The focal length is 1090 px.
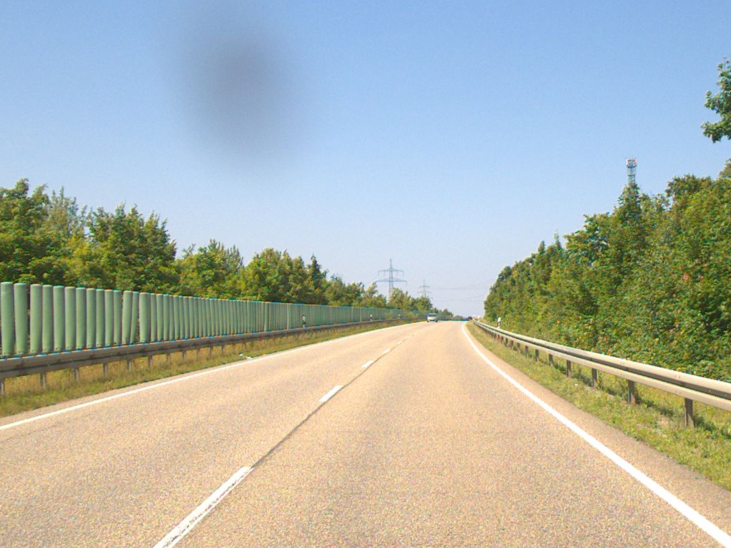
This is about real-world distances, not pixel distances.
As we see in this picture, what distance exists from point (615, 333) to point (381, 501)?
31.2m

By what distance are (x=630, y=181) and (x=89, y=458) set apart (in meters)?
29.9

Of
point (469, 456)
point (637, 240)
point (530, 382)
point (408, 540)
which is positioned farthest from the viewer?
point (637, 240)

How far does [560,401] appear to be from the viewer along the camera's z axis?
18.5 m

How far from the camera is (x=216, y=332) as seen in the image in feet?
122

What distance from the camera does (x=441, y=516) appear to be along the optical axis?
7989mm

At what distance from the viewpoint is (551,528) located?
755cm

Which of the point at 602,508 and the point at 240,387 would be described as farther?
the point at 240,387

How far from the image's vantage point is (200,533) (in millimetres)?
7476

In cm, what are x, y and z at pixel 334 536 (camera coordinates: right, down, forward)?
(-21, 168, 728)

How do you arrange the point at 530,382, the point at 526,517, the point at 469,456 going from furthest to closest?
the point at 530,382
the point at 469,456
the point at 526,517

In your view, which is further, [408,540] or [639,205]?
[639,205]

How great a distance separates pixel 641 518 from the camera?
796cm

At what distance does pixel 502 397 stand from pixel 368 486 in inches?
411

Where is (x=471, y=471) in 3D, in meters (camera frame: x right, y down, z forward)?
(1.00, 1.79, 10.20)

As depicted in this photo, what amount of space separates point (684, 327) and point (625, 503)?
62.5 ft

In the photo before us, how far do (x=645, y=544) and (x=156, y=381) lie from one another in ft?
58.3

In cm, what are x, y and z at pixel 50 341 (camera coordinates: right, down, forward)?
(-595, 123, 2101)

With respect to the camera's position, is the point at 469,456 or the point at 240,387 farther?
the point at 240,387

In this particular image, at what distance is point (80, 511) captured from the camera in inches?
328

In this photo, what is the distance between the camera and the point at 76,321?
22.4m

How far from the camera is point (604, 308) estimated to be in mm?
43420

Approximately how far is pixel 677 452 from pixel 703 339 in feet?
49.5
